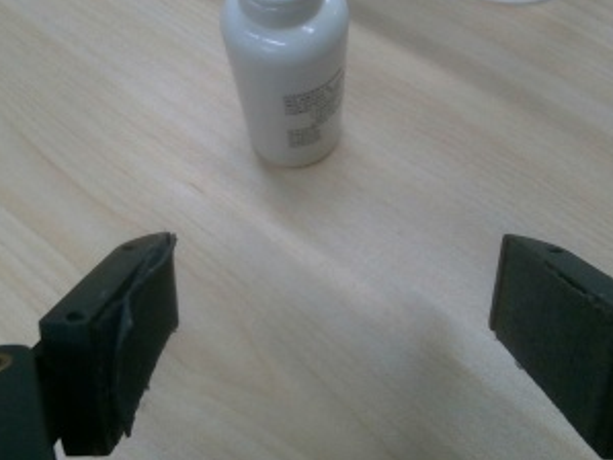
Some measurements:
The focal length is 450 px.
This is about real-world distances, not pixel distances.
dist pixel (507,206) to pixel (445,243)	2 cm
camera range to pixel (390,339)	13 cm
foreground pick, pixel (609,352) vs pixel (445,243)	pixel (609,352)
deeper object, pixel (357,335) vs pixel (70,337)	pixel (357,335)
